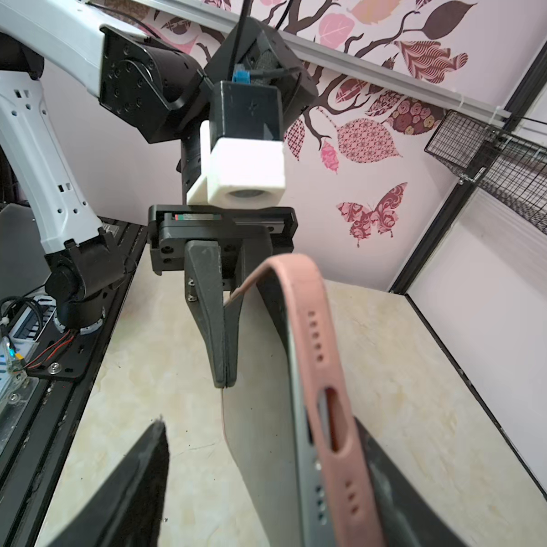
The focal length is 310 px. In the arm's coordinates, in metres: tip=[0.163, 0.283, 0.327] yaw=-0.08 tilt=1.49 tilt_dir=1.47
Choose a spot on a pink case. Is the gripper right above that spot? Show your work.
Pink case: at (354, 521)
Where the gripper would land: (249, 434)
Error right in the picture ≈ 0.014 m
Error up in the picture ≈ -0.028 m
Picture right, in the arm's axes = (cos(yaw), sin(yaw)) = (cos(-0.08), sin(-0.08)) = (0.997, -0.080)
Picture up, in the arm's axes = (-sin(yaw), cos(yaw)) = (0.080, 0.997)
Move = error right × picture right + error up × picture up = 0.014 × (0.997, -0.080) + (-0.028) × (0.080, 0.997) = (0.012, -0.029) m
Goal = tip + move = (0.163, 0.283) + (0.012, -0.029) = (0.175, 0.254) m
Distance to move = √(0.012² + (-0.029)²) = 0.031 m
Lined up (within 0.02 m)? 0.031 ≥ 0.02, so no
